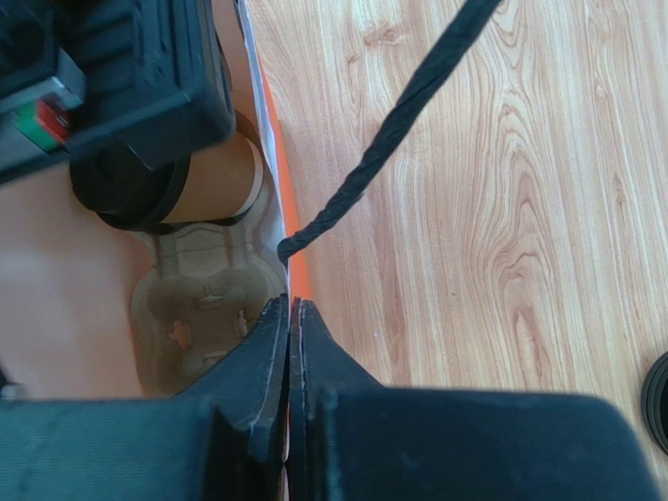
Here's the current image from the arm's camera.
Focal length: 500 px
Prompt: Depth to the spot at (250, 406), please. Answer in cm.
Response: 7.4 cm

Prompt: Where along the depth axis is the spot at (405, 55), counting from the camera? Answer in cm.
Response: 40.8 cm

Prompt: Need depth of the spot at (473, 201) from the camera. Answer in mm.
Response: 391 mm

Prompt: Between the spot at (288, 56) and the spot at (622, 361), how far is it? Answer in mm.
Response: 343 mm

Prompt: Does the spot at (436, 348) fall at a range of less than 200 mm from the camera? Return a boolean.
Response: false

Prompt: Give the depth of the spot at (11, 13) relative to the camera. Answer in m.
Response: 0.088 m

